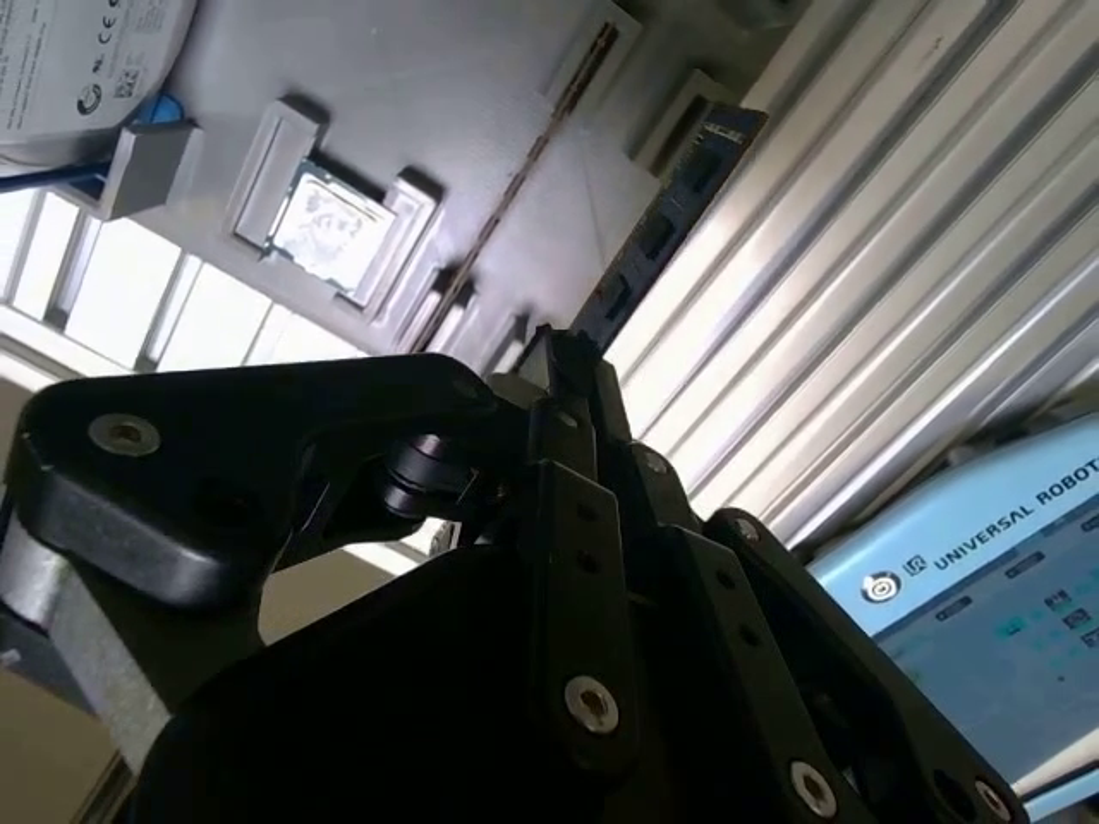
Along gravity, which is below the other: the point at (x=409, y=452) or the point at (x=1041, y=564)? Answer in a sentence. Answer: Of the point at (x=409, y=452) and the point at (x=1041, y=564), the point at (x=1041, y=564) is lower.
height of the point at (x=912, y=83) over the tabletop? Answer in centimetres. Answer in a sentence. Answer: Relative to the tabletop, the height of the point at (x=912, y=83) is 0.0 centimetres.
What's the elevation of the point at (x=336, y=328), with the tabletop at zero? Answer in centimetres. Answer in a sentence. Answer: Relative to the tabletop, the height of the point at (x=336, y=328) is 0.0 centimetres.
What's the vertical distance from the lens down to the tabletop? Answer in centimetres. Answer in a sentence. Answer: The camera is 26.2 centimetres above the tabletop.
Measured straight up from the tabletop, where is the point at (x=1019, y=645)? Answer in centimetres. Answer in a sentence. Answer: Relative to the tabletop, the height of the point at (x=1019, y=645) is 3.2 centimetres.
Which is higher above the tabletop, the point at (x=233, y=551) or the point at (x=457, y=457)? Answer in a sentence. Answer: The one that's higher is the point at (x=233, y=551).
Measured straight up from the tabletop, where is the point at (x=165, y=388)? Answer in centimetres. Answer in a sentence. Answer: The point at (x=165, y=388) is 19.0 centimetres above the tabletop.
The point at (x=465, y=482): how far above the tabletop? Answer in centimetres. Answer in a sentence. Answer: Relative to the tabletop, the height of the point at (x=465, y=482) is 17.1 centimetres.
